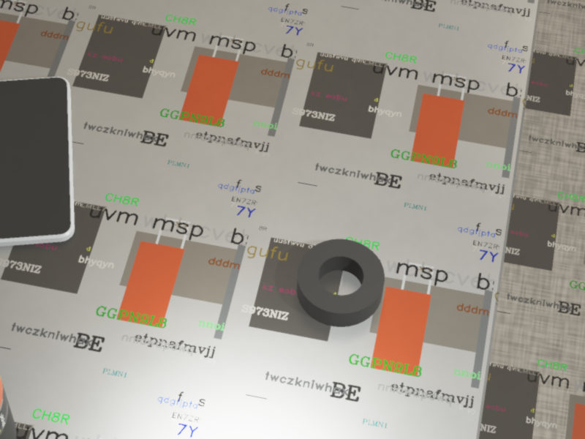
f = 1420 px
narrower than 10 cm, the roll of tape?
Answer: yep
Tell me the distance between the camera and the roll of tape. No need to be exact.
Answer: The estimated depth of the roll of tape from the camera is 99 cm.
